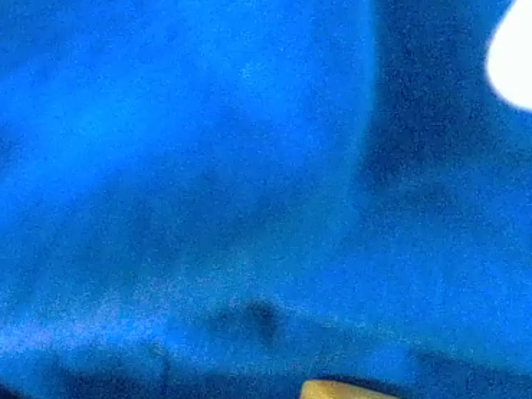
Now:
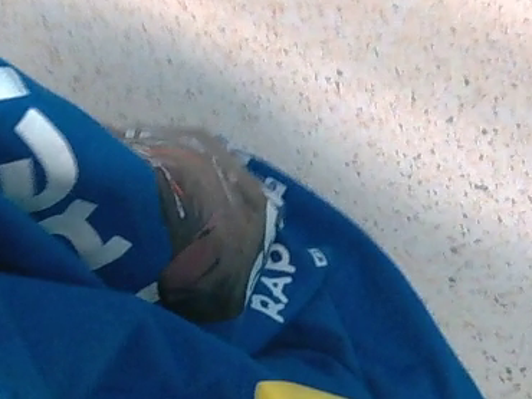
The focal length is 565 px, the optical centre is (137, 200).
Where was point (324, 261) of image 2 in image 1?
out of view
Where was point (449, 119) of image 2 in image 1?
out of view
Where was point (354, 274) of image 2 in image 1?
out of view
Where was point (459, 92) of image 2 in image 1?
out of view
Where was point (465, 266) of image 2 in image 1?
out of view
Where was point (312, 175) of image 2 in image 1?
out of view
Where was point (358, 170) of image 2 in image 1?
out of view
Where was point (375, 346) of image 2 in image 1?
out of view
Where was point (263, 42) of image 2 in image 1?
out of view
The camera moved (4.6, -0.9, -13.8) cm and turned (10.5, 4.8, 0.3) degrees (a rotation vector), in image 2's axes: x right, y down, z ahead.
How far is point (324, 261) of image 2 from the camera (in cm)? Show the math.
Match in image 1: out of view, so can't triangulate
Depth ~ 29.0 cm
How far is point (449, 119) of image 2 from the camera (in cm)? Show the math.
Match in image 1: out of view, so can't triangulate
Depth ~ 34.1 cm
